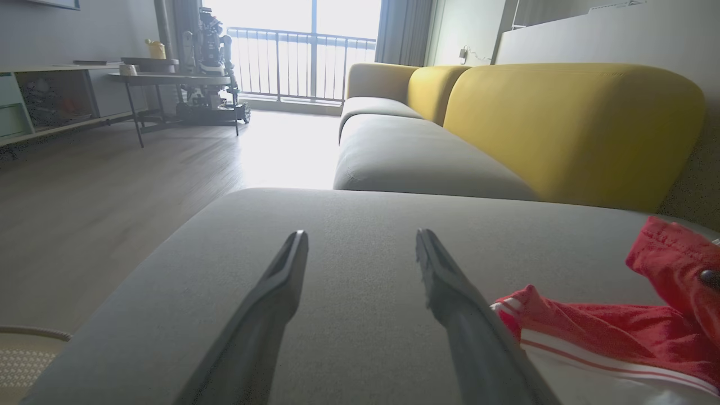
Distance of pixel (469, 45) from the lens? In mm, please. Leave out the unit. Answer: 2118
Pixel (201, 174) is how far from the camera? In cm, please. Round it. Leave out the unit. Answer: 154
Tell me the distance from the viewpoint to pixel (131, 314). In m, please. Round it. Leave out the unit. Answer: 0.26
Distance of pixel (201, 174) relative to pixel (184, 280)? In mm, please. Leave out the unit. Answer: 1461
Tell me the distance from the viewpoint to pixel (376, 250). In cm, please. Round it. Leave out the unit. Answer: 35
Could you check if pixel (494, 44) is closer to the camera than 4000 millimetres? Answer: Yes.
